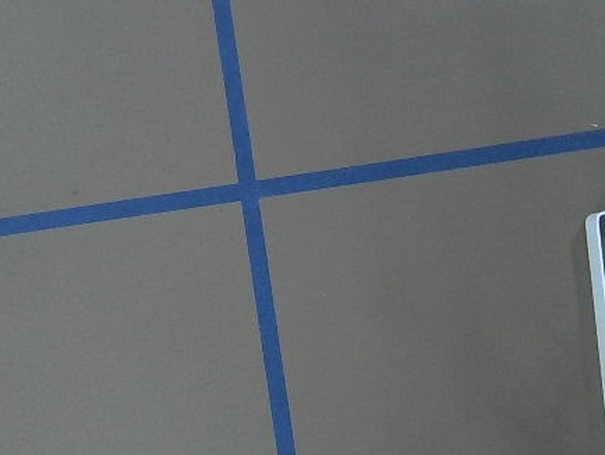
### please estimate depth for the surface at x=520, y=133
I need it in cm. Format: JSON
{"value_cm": 36.8}

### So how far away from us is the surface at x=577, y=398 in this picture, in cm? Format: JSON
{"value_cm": 35.8}

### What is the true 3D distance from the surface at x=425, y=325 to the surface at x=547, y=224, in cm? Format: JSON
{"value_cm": 8.9}

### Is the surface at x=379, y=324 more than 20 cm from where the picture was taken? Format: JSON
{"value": true}

